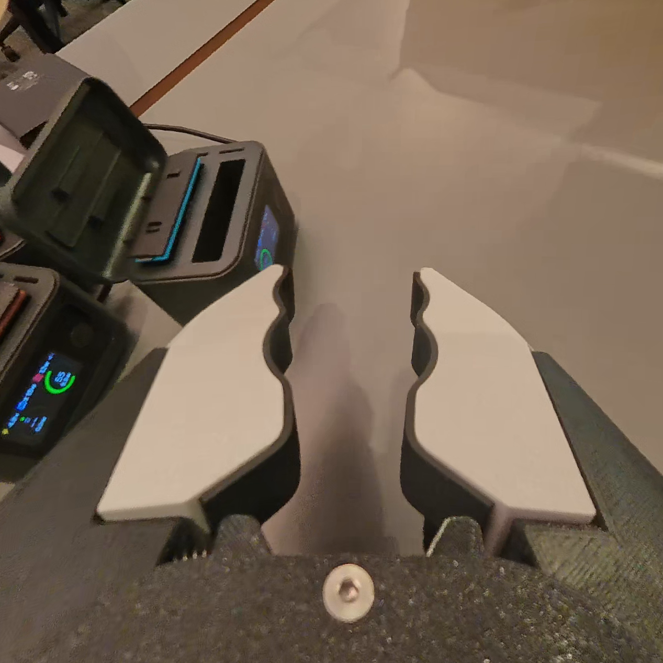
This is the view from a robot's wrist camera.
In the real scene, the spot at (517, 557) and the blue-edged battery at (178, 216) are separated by 15.5 centimetres, point to point.
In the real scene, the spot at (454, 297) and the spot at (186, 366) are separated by 6.7 centimetres, point to point.
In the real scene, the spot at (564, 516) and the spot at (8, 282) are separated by 19.8 centimetres, point to point.
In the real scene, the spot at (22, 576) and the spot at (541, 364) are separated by 9.2 centimetres, point to point.
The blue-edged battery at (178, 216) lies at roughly 16.4 centimetres from the camera.
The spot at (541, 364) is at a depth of 8.7 centimetres.
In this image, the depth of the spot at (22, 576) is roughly 5.8 centimetres.
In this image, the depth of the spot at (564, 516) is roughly 6.2 centimetres.
